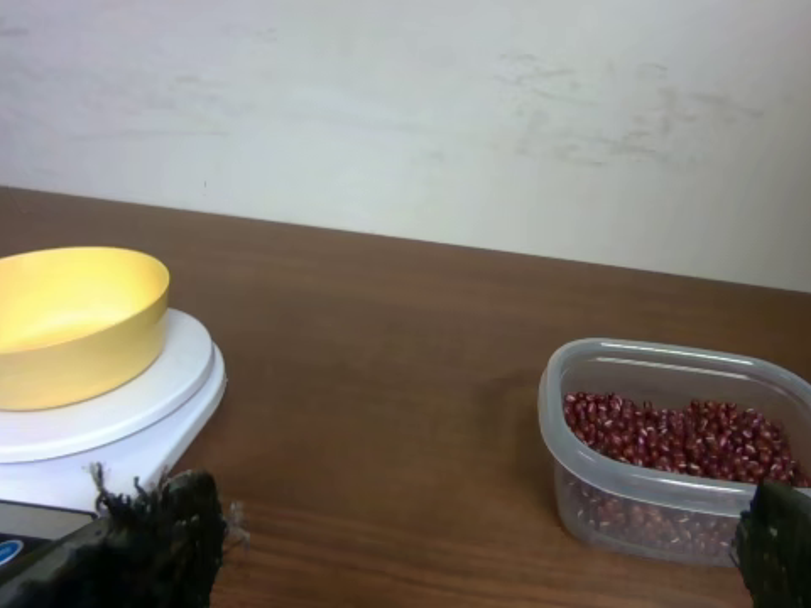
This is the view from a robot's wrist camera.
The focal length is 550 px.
1. Left or right: which way must the jaws travel to line up with the bowl @ [59, 309]?
[A] left
[B] right
[A]
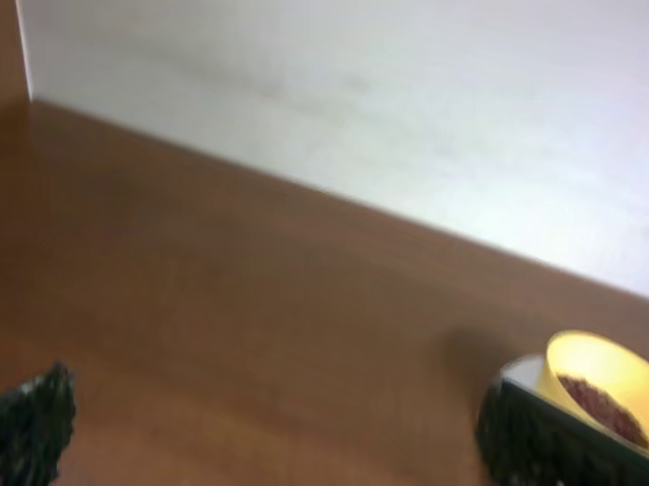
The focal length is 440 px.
2. Left or right: which way must the jaws travel to line up with the bowl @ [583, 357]?
[A] right
[B] left
[A]
